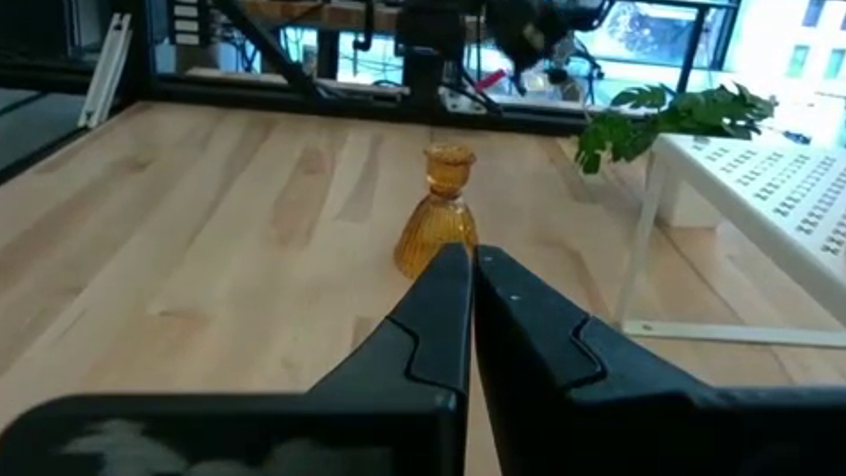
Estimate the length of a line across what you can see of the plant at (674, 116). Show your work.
Real size: about 16.1 cm
Endpoints: (580, 138), (757, 98)
Size in pixels = sqrt((757 - 580)^2 + (138 - 98)^2) = 181 px
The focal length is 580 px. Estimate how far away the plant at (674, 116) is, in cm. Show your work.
Distance from the camera = focal length * real size / size in pixels = 580 * 16.1 / 181 = 51.6 cm
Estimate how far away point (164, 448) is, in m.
0.034
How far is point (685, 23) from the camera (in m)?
3.509
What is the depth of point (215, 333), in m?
0.352
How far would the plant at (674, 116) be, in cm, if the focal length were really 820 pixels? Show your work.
Distance from the camera = focal length * real size / size in pixels = 820 * 16.1 / 181 = 72.9 cm
